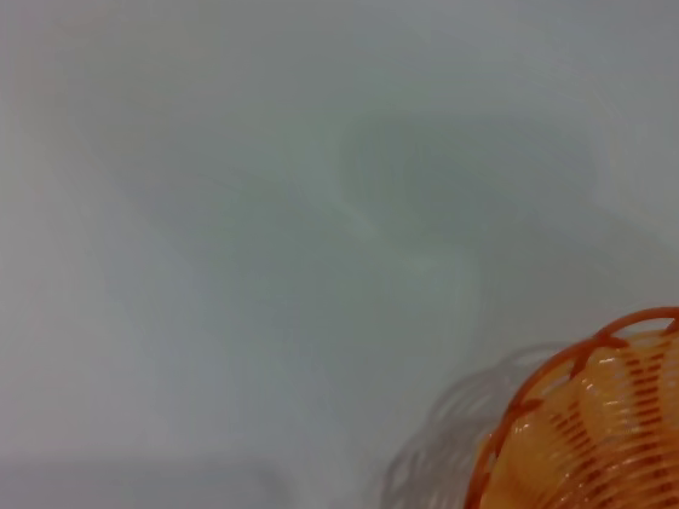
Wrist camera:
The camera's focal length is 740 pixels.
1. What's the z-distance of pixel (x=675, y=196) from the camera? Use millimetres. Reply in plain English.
Roughly 299 millimeters.
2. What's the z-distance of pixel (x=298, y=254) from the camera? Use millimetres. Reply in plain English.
Roughly 262 millimeters.
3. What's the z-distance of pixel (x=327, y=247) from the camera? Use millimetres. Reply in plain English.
Roughly 265 millimeters.
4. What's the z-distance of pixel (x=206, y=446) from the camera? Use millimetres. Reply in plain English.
Roughly 226 millimeters.
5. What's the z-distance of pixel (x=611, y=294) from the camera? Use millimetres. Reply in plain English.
Roughly 272 millimeters.
